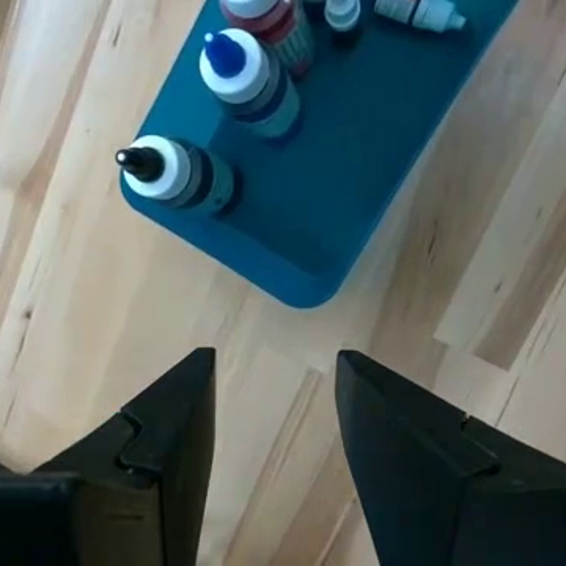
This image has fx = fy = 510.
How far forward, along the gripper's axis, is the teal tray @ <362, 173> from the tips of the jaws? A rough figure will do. About 199 mm.
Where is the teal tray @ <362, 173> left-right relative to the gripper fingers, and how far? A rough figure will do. Right: 60 mm.
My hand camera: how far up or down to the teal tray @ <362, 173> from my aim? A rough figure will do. Up: 18 mm.
